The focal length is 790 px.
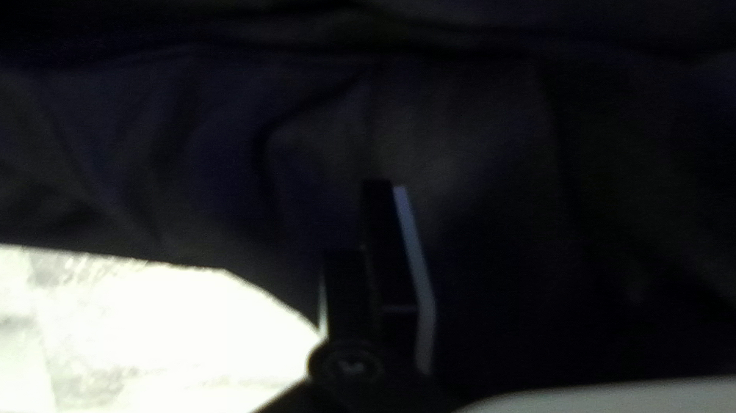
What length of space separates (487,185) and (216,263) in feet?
0.21

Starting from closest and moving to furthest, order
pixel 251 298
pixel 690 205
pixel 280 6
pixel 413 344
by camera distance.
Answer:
pixel 413 344, pixel 690 205, pixel 280 6, pixel 251 298

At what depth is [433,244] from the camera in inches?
6.88

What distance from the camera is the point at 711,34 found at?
0.16 metres

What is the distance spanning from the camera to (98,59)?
0.602ft

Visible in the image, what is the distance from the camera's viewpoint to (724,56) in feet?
0.53

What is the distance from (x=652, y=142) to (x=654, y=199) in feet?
0.04

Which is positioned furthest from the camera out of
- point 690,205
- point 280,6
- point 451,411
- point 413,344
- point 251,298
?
point 251,298

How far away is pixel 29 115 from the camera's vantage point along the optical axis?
0.19 metres

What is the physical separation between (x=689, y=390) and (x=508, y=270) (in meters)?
0.10

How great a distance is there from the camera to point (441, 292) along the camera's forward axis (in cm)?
17.7

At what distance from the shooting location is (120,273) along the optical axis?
23.4cm

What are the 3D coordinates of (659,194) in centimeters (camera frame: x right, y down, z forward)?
(5.7, -0.2, 16.2)

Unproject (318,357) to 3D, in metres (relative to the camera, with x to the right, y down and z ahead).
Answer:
(-0.007, 0.020, 0.104)

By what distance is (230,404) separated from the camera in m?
0.25

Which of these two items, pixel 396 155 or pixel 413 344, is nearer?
pixel 413 344

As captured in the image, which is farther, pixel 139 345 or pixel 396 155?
pixel 139 345

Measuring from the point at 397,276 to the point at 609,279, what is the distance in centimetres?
7.8

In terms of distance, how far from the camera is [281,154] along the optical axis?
7.01 inches

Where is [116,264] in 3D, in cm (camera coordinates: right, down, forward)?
(-7.6, 1.8, 23.3)

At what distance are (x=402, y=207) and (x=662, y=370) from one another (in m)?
0.07

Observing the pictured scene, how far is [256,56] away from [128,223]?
53 mm

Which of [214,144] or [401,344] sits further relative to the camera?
[214,144]
